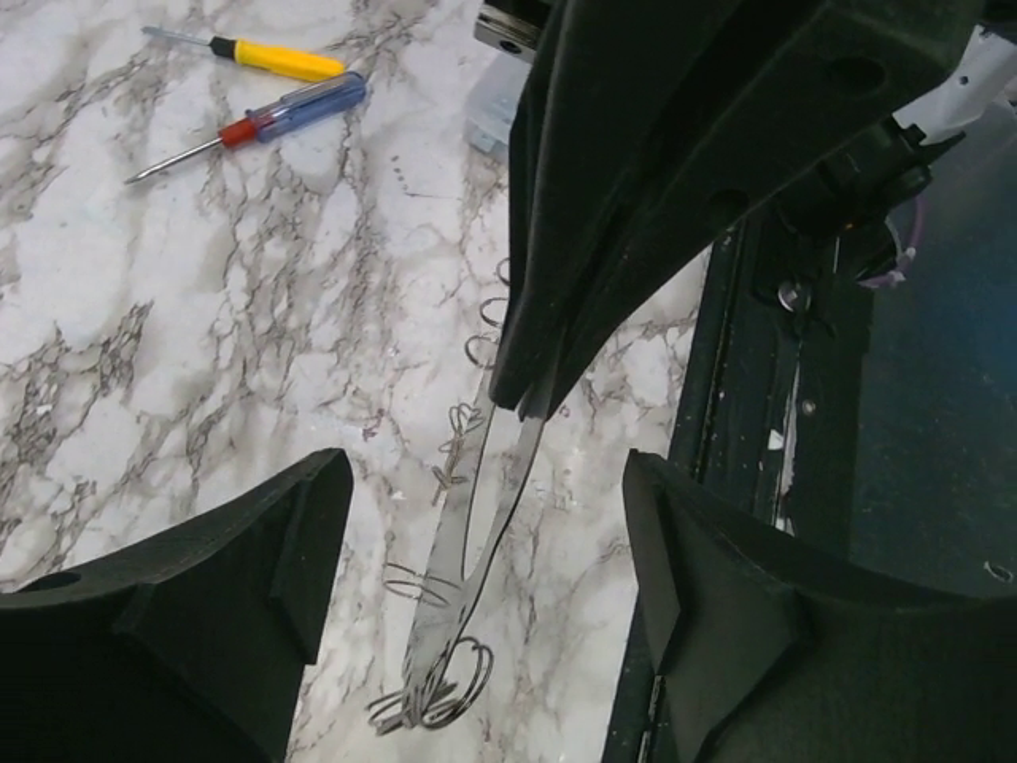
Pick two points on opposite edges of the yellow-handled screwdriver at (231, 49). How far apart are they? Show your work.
Physical size ≈ 15.3 cm
Opposite edges: (143, 30), (338, 73)
Size in the image = √((338 − 143)² + (73 − 30)²) = 200 px
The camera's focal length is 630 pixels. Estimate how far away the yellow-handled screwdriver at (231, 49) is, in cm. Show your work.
Distance from the camera = focal length × physical size / size in the image = 630 × 15.3 / 200 = 48.2 cm
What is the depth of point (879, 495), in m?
0.491
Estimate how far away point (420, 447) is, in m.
0.425
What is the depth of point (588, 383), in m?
0.468
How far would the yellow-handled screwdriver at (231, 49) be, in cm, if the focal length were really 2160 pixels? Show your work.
Distance from the camera = focal length × physical size / size in the image = 2160 × 15.3 / 200 = 165.2 cm
